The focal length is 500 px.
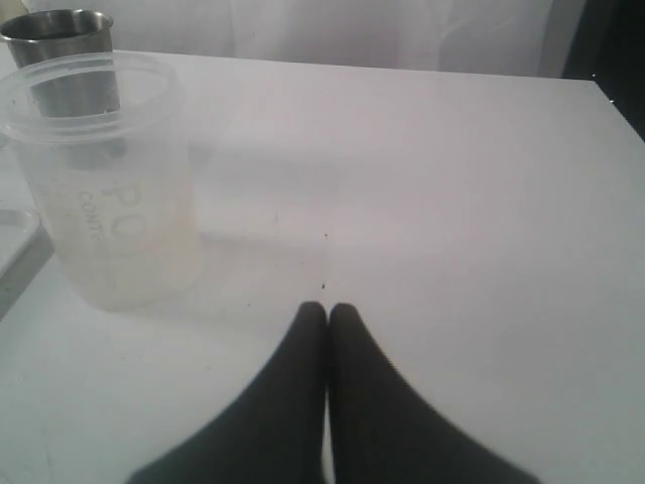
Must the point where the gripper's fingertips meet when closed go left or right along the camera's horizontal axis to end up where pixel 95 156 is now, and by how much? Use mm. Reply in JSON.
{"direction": "left", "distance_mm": 113}

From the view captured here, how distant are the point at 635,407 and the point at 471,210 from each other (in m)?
0.193

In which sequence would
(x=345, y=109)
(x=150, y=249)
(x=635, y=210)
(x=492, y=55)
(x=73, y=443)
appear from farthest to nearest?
(x=492, y=55) → (x=345, y=109) → (x=635, y=210) → (x=150, y=249) → (x=73, y=443)

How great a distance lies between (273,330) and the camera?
0.313 metres

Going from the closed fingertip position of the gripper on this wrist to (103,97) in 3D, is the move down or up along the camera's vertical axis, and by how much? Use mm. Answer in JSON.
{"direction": "up", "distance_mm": 112}

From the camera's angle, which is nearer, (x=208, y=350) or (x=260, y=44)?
(x=208, y=350)

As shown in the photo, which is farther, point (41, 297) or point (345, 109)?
point (345, 109)

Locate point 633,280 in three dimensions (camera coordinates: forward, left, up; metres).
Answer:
(0.360, -0.224, -0.043)

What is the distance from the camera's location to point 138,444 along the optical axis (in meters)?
0.252

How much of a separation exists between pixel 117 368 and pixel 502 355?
0.227 meters

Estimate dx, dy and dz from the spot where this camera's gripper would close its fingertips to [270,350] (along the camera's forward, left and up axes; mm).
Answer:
(180, 32, -45)

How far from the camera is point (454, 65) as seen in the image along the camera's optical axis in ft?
2.392

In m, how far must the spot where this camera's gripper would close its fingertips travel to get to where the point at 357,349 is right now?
0.029

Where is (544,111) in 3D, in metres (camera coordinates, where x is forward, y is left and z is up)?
(0.596, -0.266, 0.130)

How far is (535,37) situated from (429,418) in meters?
0.737

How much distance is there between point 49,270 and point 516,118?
49.8 cm

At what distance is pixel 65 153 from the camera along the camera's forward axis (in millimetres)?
240

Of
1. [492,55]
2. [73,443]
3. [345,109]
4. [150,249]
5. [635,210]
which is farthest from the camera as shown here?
[492,55]

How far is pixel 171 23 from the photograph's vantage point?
0.767 meters

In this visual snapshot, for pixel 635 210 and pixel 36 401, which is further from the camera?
pixel 635 210

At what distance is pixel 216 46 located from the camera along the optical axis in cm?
77.3

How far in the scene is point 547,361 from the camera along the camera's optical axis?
30.0 centimetres

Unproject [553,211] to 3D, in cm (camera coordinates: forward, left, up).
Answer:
(42.9, -19.9, 0.8)

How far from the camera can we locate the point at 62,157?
241 mm

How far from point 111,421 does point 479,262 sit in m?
0.263

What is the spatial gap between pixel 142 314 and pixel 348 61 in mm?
546

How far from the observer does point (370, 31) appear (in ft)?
2.363
